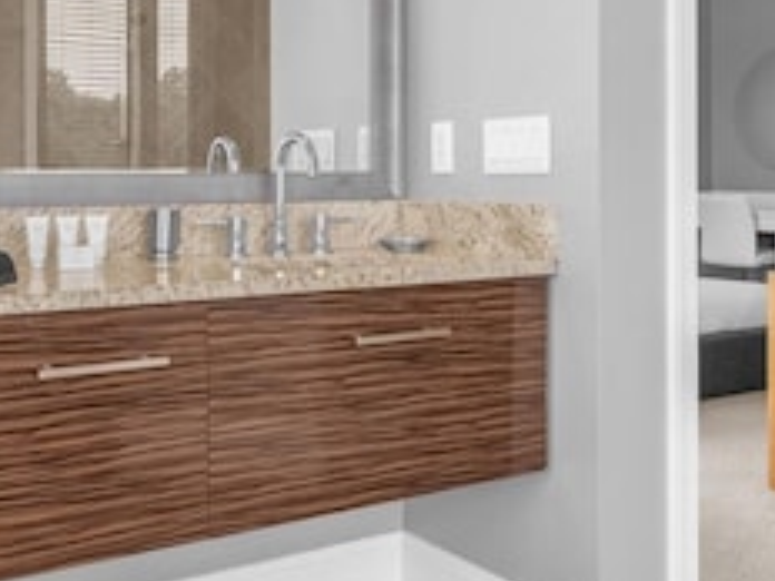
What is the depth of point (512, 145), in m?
2.424
